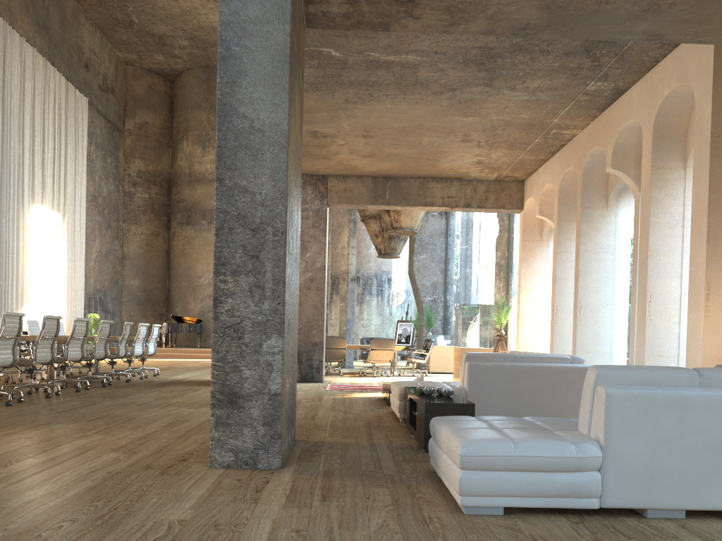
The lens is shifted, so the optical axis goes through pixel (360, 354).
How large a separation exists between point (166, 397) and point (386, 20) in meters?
5.32

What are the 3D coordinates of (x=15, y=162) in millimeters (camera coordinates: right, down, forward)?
(-9100, -5063, 16338)

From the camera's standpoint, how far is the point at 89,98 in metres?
21.3

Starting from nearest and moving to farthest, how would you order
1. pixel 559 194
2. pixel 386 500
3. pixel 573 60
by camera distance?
pixel 386 500, pixel 573 60, pixel 559 194

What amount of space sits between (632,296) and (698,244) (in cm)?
216

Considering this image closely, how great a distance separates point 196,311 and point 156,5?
10.7 m

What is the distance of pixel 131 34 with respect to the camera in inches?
875

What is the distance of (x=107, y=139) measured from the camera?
22978mm

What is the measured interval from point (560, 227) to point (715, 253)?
4.18 m

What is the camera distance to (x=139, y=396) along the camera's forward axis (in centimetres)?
817

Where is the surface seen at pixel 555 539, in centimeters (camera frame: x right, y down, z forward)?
(81, 78, 258)

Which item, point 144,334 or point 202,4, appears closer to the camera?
point 144,334

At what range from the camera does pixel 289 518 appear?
280 cm

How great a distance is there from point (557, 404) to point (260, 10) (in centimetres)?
442

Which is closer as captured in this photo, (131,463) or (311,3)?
(131,463)

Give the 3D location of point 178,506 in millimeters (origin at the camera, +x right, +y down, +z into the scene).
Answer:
(-871, 723, 2948)

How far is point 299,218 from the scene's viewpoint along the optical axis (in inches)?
188

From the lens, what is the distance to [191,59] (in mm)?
24078

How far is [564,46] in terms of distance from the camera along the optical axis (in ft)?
20.6

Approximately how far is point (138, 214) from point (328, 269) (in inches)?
431

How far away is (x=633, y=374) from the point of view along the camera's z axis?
3.04 m

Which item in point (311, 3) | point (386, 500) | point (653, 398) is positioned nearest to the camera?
point (653, 398)
